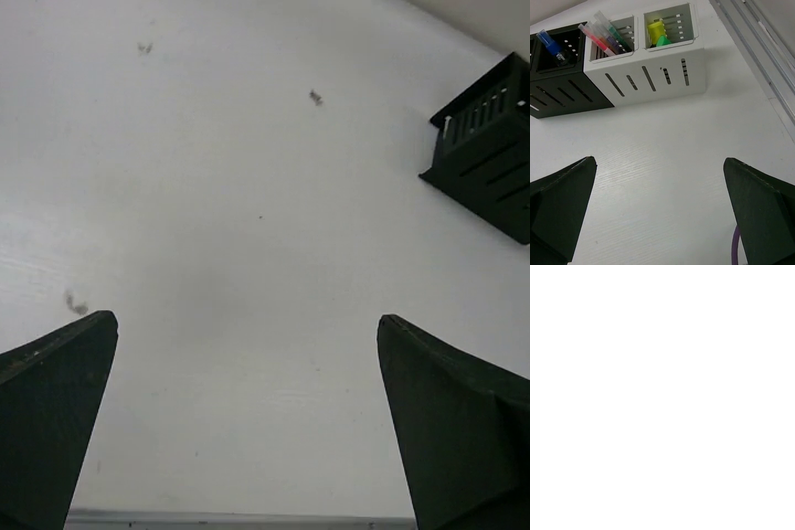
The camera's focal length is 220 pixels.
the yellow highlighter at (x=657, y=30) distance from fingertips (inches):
11.1
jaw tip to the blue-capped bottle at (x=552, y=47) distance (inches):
13.4
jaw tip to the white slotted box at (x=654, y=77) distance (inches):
9.5
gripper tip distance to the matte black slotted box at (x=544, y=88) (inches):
12.4
